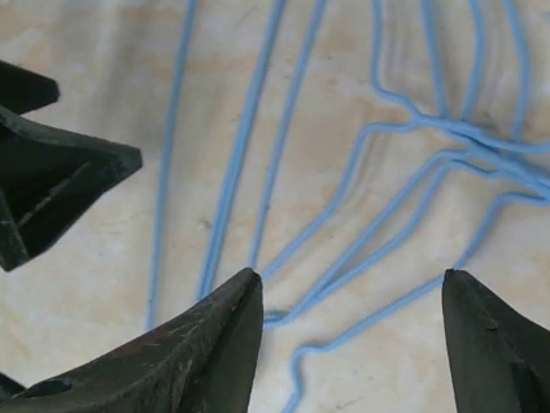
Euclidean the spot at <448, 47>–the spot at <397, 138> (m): 0.050
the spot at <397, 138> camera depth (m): 0.277
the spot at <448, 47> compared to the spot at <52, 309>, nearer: spot at <448, 47>
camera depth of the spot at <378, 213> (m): 0.287
